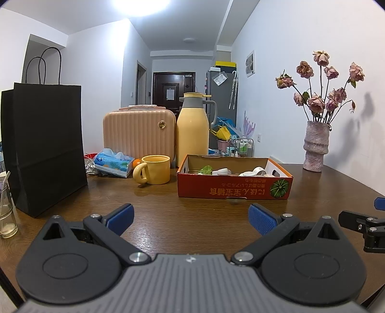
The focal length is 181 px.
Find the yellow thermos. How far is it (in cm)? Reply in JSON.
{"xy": [192, 131], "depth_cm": 70.0}
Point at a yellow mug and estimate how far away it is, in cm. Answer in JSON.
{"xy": [153, 170], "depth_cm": 55.5}
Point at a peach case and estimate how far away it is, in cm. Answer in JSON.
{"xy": [139, 131], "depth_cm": 68.5}
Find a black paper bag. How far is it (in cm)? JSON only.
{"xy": [45, 147], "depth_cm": 34.5}
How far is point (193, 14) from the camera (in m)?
2.351
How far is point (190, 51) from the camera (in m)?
4.134
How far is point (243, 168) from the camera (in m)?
0.680
